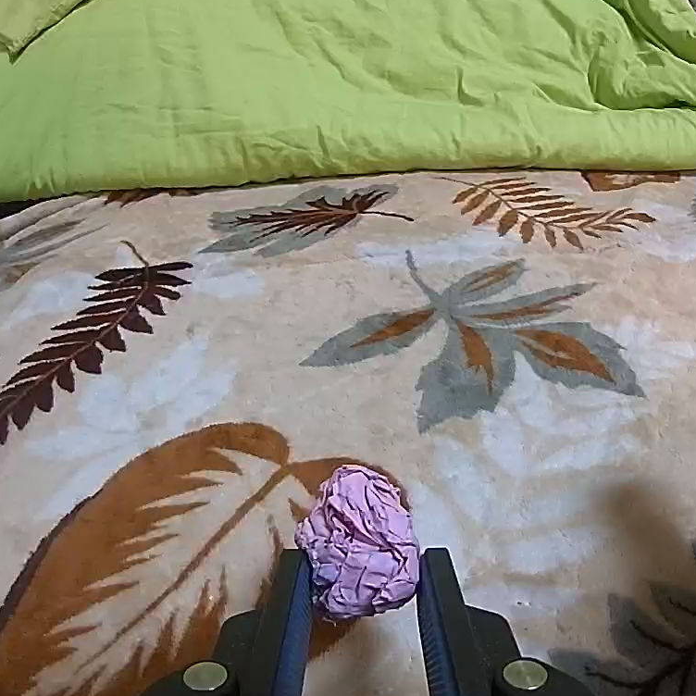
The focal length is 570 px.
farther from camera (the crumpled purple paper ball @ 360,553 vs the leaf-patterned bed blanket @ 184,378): leaf-patterned bed blanket
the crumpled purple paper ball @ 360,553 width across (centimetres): 2.3
